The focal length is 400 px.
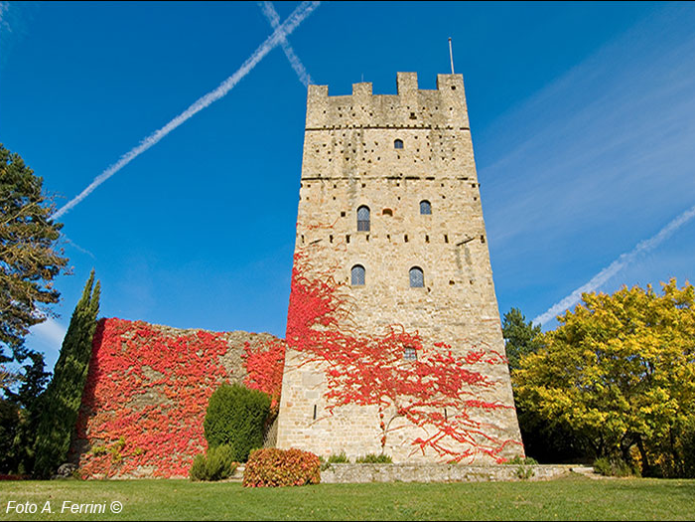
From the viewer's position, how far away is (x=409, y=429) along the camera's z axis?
14.1m

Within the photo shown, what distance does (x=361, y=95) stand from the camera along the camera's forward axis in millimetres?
21065

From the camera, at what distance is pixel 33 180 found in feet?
53.2

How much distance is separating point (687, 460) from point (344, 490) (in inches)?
436

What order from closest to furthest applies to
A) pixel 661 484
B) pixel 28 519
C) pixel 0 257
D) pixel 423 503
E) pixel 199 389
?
pixel 28 519 → pixel 423 503 → pixel 661 484 → pixel 0 257 → pixel 199 389

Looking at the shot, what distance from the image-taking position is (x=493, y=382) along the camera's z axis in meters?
14.8

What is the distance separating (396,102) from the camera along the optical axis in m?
21.0

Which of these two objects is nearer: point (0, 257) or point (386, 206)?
point (0, 257)

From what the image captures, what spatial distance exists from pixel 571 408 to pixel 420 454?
5.57 metres

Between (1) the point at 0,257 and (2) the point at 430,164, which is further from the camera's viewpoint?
(2) the point at 430,164

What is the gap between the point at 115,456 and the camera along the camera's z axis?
47.2ft

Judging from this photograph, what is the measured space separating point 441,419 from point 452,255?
6.65 meters

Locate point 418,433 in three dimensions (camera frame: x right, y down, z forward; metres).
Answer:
(2.49, 5.99, 14.04)

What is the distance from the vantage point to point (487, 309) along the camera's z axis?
16.0 m

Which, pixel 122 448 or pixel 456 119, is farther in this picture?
pixel 456 119

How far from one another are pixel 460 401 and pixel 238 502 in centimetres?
902

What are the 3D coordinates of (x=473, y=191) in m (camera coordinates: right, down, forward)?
(5.81, -3.22, 18.51)

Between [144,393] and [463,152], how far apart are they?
17.4m

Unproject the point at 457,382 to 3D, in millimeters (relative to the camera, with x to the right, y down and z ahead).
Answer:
(4061, 4460, 14812)

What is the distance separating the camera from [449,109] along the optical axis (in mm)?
20752

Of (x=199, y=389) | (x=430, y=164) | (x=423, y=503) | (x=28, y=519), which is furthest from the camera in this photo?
(x=430, y=164)

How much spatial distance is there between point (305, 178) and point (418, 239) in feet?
19.8

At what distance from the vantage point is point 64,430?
42.3 feet
